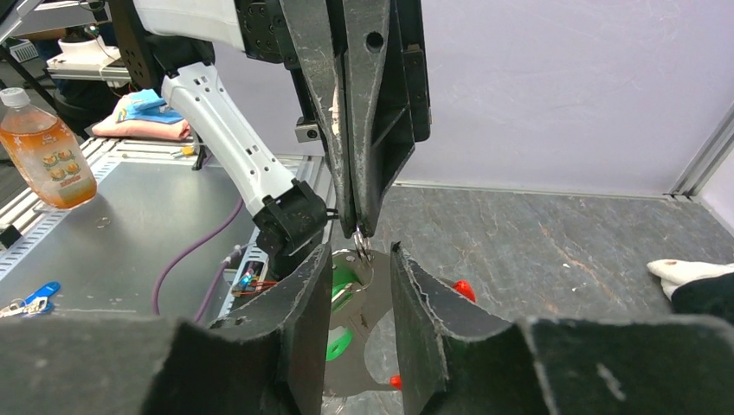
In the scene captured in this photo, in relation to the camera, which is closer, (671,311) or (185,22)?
(185,22)

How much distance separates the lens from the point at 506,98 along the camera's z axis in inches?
27.31

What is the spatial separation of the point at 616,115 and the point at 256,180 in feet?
2.186

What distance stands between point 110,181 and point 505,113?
0.777 meters

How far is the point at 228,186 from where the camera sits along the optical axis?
72.1 cm

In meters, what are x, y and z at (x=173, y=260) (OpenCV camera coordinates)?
(-0.295, 0.080, 0.574)

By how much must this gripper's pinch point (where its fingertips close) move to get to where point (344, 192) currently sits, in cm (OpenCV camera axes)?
(-0.7, -2.3, 0.1)

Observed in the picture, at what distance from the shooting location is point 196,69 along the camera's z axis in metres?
0.451

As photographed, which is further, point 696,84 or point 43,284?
point 696,84

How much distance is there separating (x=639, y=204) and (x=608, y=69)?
264 millimetres

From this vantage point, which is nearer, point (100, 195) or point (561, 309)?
point (561, 309)

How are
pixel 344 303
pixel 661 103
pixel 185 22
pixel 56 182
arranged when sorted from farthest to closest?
pixel 661 103
pixel 56 182
pixel 185 22
pixel 344 303

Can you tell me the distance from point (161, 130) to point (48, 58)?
734mm

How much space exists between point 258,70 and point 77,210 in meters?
0.408

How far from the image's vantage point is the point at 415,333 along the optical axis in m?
0.078

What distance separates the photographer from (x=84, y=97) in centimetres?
136.7

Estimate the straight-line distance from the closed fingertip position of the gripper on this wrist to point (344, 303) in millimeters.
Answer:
35

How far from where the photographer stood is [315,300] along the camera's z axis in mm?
96

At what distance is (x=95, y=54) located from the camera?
1.092 m

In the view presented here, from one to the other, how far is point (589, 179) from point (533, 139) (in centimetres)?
17.1

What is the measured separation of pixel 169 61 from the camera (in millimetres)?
429

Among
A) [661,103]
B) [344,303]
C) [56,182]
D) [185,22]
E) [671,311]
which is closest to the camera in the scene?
[344,303]

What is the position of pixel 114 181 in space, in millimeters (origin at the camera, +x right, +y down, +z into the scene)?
(-488, -52, 724)

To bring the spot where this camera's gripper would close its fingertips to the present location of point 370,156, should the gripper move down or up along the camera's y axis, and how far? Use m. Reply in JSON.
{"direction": "up", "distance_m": 0.039}

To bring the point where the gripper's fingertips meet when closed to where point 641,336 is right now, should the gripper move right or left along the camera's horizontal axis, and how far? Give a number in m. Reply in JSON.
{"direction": "right", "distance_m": 0.026}

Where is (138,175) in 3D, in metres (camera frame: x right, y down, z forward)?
(-0.451, -0.065, 0.739)

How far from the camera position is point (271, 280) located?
55.3 cm
